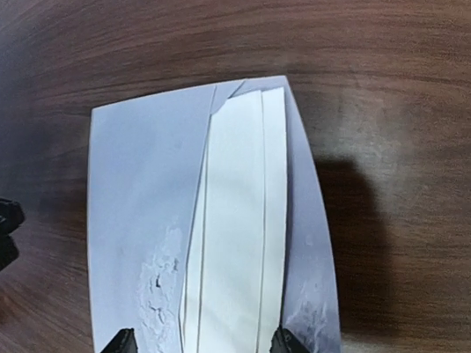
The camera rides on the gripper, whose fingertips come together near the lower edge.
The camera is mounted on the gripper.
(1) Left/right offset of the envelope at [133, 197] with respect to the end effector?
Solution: 0.039 meters to the left
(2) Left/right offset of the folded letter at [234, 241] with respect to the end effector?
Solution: 0.014 meters to the right
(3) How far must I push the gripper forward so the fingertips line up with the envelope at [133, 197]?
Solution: 0.086 meters
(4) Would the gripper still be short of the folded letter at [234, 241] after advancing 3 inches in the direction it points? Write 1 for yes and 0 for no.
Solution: 0
